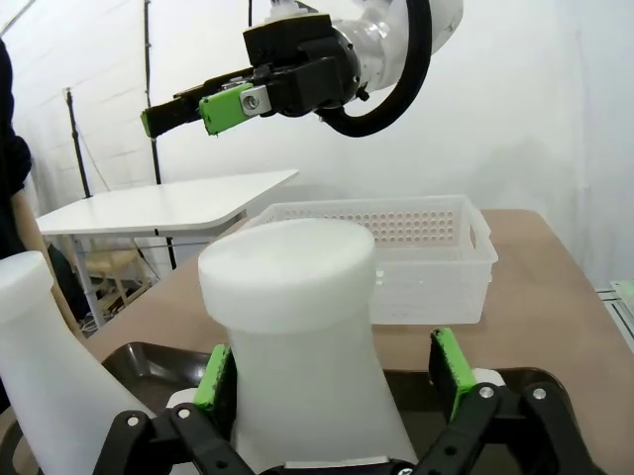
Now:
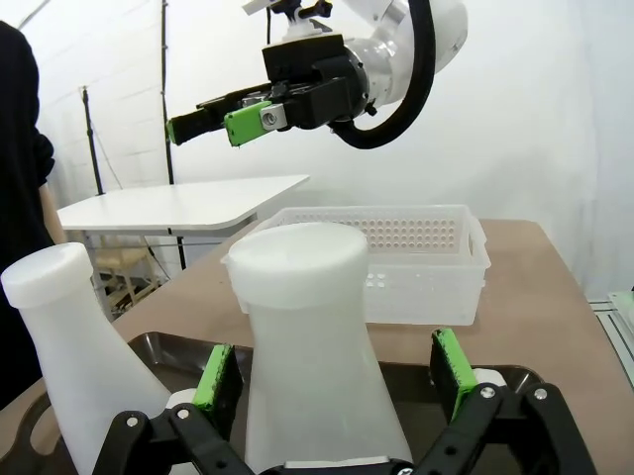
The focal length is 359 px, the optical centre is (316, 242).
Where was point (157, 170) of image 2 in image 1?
[144, 170]
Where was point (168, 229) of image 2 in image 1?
[155, 230]
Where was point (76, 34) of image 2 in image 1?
[60, 36]
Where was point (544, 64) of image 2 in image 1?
[535, 51]
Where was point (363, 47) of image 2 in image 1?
[352, 28]
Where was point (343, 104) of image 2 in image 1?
[333, 86]
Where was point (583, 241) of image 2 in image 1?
[579, 229]
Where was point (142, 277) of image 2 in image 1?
[133, 279]
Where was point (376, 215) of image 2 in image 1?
[371, 208]
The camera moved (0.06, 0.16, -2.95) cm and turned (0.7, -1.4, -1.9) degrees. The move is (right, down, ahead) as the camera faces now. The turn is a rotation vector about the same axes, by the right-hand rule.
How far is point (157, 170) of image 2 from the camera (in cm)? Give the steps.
In image 1: (144, 170)
Lens distortion: too large to triangulate
Depth ≈ 208.1 cm
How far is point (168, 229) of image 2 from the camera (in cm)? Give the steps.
In image 1: (155, 230)
Lens distortion: too large to triangulate
Depth ≈ 92.1 cm
